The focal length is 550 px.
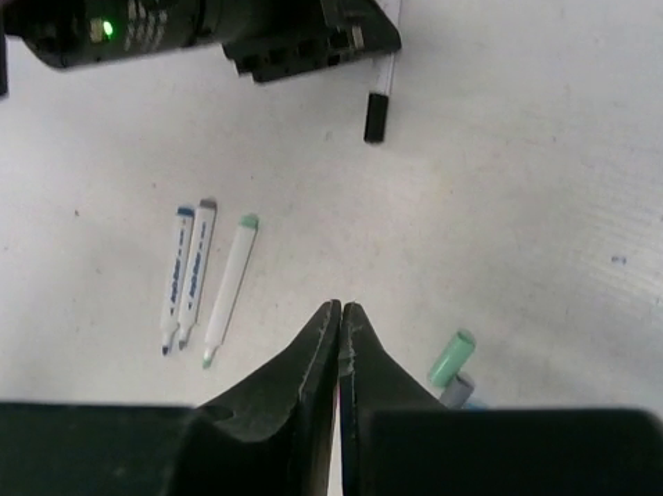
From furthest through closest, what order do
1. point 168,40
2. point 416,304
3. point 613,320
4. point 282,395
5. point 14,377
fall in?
point 14,377
point 416,304
point 613,320
point 168,40
point 282,395

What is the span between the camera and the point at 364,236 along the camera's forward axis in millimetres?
339

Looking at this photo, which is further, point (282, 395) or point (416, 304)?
point (416, 304)

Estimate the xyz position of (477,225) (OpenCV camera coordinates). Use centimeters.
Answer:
(8.2, -1.3, 30.0)

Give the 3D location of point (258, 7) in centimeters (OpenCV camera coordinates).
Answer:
(-3.1, -10.4, 23.8)

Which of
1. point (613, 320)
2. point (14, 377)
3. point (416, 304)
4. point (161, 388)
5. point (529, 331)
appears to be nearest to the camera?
point (613, 320)

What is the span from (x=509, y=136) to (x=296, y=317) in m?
0.175

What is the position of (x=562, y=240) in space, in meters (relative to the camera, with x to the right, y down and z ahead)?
(0.119, -0.004, 0.273)

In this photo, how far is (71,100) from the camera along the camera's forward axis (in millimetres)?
540

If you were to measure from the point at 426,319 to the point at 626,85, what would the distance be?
0.530ft

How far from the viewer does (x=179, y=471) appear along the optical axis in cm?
3.3

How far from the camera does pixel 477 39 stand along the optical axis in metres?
0.314

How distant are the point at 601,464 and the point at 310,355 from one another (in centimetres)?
7.7

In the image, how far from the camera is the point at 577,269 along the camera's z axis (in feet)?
0.878

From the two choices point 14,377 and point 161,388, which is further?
point 14,377

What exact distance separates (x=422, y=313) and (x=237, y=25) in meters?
0.179

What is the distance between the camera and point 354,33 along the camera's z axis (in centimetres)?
26.2

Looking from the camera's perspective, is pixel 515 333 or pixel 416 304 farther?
pixel 416 304

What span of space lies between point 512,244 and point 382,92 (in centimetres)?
13.0

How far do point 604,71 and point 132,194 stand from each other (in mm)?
369

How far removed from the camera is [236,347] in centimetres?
38.5

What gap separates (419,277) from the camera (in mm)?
315

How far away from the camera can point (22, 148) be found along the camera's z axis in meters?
0.578
